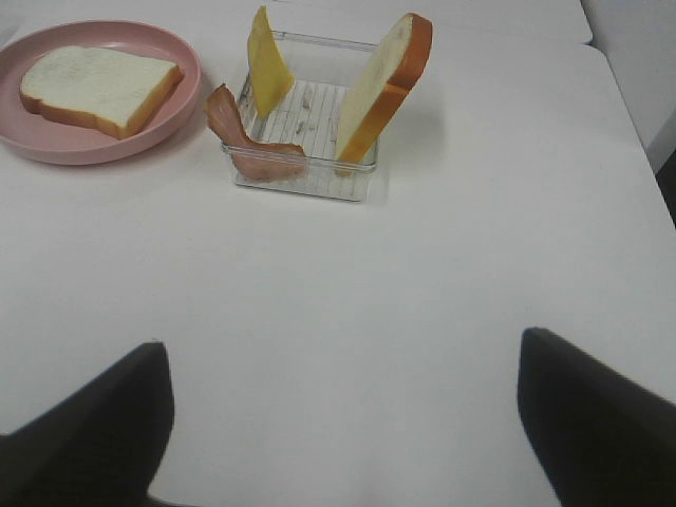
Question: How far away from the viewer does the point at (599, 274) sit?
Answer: 44.1 centimeters

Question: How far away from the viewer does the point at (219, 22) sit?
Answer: 64.1 centimeters

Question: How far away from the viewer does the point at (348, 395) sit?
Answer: 35.9 centimeters

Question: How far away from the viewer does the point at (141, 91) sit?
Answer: 50.8 centimeters

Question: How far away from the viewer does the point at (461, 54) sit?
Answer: 63.5 centimeters

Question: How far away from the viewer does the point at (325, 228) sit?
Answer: 45.2 centimeters

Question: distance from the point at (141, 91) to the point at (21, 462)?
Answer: 48.9 centimeters

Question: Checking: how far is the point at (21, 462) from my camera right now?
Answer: 7.3 centimeters

